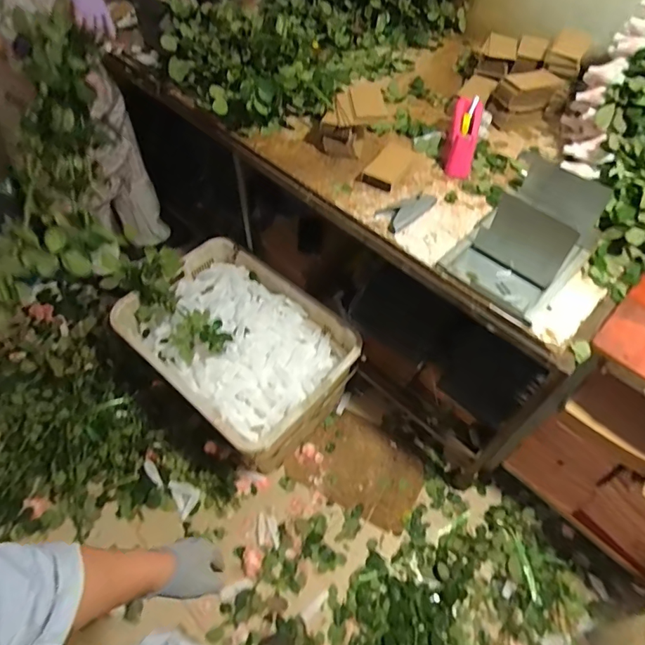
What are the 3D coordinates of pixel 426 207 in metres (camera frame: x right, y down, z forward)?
(0.242, -0.267, 1.025)

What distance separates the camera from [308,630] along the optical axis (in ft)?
4.08

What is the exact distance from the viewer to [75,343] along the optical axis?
1531 mm

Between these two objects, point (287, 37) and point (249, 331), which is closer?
point (287, 37)

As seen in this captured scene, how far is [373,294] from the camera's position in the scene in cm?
128.2

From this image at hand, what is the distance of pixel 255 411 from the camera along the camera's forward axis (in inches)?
50.35

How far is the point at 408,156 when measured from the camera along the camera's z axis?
1.13m

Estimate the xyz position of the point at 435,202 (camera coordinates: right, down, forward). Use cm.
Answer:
(26.4, -28.1, 103.3)

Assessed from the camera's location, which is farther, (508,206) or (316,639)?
(316,639)

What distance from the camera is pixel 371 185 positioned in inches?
42.15

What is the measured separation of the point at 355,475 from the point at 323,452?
0.13 m

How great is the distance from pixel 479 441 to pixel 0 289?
1.34 metres

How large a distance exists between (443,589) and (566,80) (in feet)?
4.83

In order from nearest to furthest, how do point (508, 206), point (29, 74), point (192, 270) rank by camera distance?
point (508, 206) → point (29, 74) → point (192, 270)

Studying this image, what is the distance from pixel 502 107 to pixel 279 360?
96.8 cm

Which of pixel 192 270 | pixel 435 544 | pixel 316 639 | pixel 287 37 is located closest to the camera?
pixel 287 37

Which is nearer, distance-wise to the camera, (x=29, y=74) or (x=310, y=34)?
(x=29, y=74)

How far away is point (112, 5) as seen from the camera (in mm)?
1320

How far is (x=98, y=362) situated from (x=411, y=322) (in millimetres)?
1022

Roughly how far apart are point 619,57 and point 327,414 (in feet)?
4.30

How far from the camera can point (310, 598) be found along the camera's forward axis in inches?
51.21

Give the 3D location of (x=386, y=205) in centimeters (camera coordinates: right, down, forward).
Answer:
(15.2, -27.7, 104.8)

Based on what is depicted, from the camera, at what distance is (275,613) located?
4.217 feet
